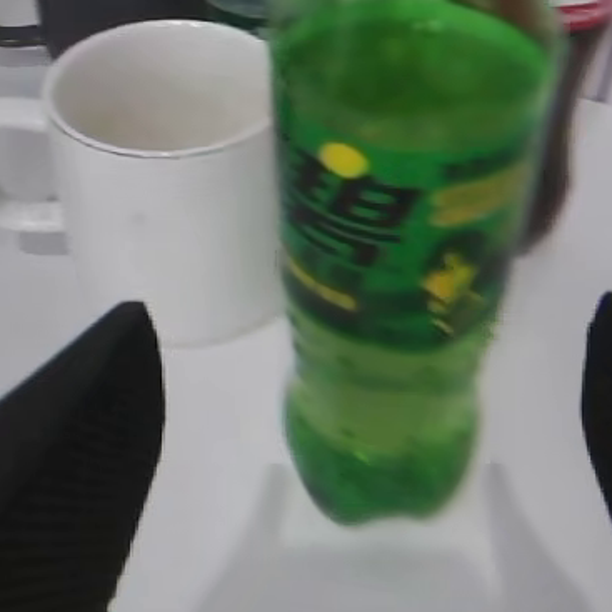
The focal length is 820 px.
**Question:** How far is the handle at 0,114 in front of your fingers, counting only the gripper's forward direction? Use m. Just the number.
**Answer:** 0.161

**Question:** what's the side-to-side gap from the fingers to the handle at 0,114
Use m.
**Answer:** left by 0.121

